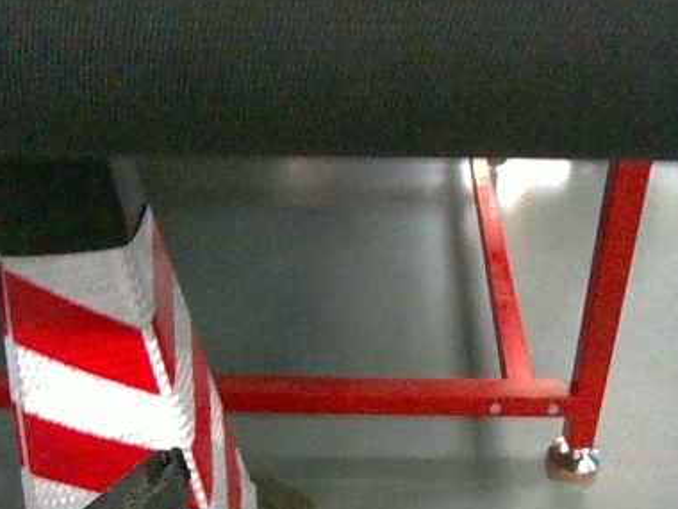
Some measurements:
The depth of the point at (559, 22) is 6 inches.
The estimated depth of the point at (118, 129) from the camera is 7 inches.
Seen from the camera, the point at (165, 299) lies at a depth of 26 inches.
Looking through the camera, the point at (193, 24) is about 7 inches away.
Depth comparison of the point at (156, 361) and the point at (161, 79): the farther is the point at (156, 361).
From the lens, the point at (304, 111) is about 7 inches away.
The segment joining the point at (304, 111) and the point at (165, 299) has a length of 20 inches.
